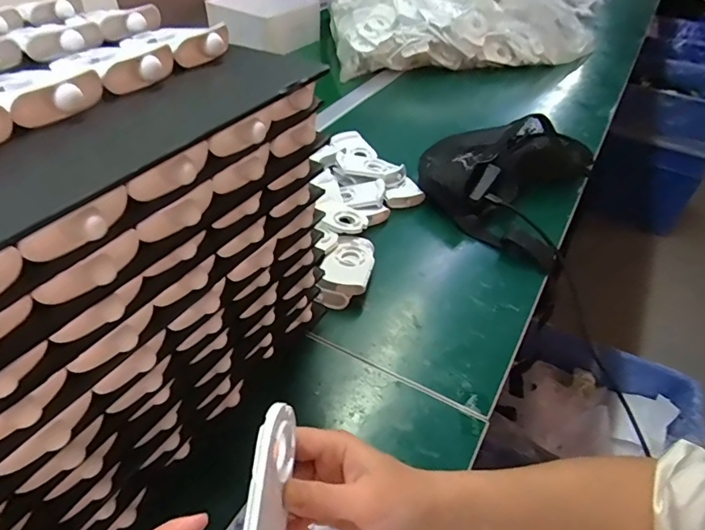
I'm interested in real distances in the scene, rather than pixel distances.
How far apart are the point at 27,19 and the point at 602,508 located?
61.4 cm

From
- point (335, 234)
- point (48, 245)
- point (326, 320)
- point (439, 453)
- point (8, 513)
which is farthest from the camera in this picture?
point (335, 234)

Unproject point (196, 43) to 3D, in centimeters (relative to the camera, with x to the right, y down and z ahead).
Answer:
(-11.4, -16.1, 34.3)

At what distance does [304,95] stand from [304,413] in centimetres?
27.8

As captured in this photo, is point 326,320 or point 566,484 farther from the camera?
point 326,320

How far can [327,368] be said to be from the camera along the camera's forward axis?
18.63 inches

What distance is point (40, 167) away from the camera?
27.6 centimetres

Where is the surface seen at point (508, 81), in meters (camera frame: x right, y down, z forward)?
(0.382, -0.450, 1.168)

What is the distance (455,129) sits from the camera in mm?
1391

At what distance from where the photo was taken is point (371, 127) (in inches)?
58.58

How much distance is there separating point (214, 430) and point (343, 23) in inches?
40.71

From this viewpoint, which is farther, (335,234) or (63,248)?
(335,234)

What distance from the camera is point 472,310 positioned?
53.7cm

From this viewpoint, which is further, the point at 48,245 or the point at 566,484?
the point at 566,484

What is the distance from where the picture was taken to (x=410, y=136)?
1.489m

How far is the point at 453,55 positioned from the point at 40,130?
3.468 feet

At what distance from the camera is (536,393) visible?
4.012 feet

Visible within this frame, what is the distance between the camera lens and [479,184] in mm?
656

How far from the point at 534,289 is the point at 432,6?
884 mm

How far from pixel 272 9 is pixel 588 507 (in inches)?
52.11

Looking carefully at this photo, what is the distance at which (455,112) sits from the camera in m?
1.331

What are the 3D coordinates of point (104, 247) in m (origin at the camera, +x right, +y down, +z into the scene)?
(-0.130, -0.009, 0.244)

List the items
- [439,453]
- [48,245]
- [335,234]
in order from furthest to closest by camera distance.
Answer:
[335,234] > [439,453] > [48,245]
